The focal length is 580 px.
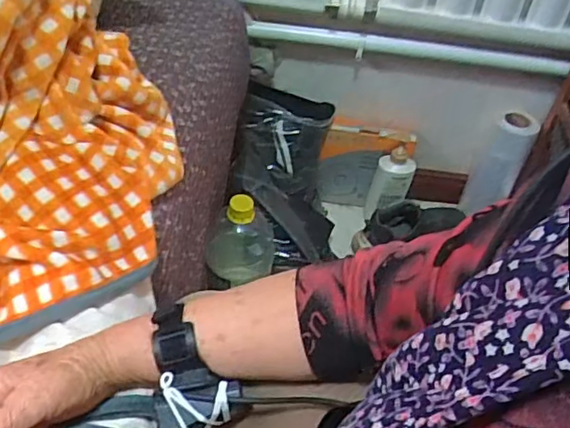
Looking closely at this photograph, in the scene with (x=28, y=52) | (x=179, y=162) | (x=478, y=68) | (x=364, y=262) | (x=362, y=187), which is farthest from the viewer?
(x=362, y=187)

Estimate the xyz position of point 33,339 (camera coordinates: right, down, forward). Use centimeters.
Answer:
(-21.0, 10.5, 48.2)

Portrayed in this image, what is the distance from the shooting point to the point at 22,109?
54.1cm

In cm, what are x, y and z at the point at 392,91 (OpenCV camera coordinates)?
(22.0, -24.9, 117.8)

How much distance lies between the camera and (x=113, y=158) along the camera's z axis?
554 mm

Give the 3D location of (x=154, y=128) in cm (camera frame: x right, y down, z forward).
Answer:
(-14.8, -9.7, 65.8)

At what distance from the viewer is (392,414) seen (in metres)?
0.263

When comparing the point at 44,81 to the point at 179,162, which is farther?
the point at 179,162

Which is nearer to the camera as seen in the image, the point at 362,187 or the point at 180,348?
the point at 180,348

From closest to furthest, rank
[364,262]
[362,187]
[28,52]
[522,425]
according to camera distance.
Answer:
1. [522,425]
2. [364,262]
3. [28,52]
4. [362,187]

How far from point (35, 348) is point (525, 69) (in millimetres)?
979

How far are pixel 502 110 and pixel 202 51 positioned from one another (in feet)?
2.178

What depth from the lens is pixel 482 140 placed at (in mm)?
1256

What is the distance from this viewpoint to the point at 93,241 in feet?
1.675

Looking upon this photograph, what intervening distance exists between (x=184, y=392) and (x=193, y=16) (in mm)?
650

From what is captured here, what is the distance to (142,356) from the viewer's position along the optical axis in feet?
1.518

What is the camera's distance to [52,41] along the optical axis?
1.758ft

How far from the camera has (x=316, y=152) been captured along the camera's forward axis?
123.8 centimetres

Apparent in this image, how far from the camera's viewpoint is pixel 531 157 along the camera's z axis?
3.897 feet

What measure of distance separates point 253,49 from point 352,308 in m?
0.811

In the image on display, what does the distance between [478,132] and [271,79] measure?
45.7 centimetres

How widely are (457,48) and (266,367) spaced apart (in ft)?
2.688

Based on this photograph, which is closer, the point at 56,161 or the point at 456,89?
the point at 56,161
